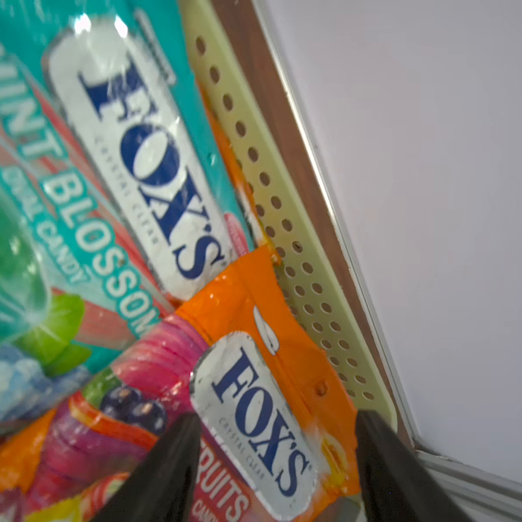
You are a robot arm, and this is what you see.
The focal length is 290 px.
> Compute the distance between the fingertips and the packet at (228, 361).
My estimate: 1.8 inches.
